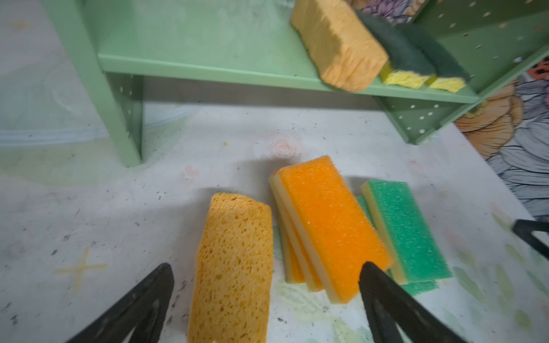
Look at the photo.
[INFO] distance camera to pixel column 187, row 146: 244 millimeters
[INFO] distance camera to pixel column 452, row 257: 293 millimeters
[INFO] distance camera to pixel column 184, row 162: 232 millimeters
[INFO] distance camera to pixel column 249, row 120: 302 millimeters
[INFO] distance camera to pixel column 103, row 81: 122 millimeters
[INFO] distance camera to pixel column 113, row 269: 164 millimeters
